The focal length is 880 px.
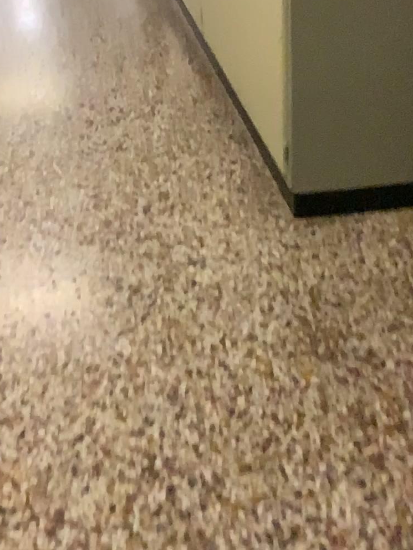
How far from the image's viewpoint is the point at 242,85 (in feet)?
9.42

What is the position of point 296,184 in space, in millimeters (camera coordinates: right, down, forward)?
(260, -261, 2533)

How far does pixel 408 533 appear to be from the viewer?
165 centimetres

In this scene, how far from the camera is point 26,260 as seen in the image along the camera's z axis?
2.49 m

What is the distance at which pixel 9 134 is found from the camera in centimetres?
320

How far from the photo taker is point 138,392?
202 centimetres

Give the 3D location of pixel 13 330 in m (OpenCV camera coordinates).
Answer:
(-0.49, 0.14, 2.23)

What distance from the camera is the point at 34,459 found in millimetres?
1862

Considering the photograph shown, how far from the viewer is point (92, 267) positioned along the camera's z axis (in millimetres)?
2440

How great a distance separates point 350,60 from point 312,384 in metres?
0.90

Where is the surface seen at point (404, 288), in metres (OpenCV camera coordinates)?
(0.51, 0.03, 2.28)

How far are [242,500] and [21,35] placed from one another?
9.91 feet

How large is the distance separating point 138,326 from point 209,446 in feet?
1.50

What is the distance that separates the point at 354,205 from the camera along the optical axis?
8.50 feet

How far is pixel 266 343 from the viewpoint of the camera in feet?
6.99
